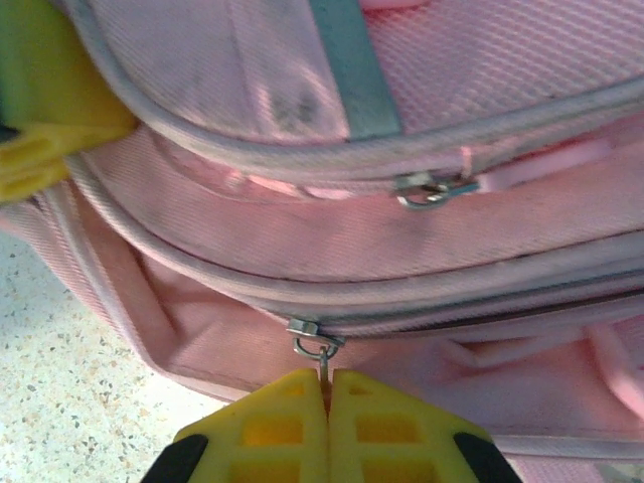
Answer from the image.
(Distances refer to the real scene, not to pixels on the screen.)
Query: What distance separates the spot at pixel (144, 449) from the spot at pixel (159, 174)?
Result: Roughly 13.9 cm
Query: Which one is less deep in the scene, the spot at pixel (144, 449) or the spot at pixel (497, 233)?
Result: The spot at pixel (497, 233)
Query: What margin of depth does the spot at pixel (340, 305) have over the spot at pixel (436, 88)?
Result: Roughly 2.1 cm
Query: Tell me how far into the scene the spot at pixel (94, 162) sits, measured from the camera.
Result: Roughly 8.6 cm
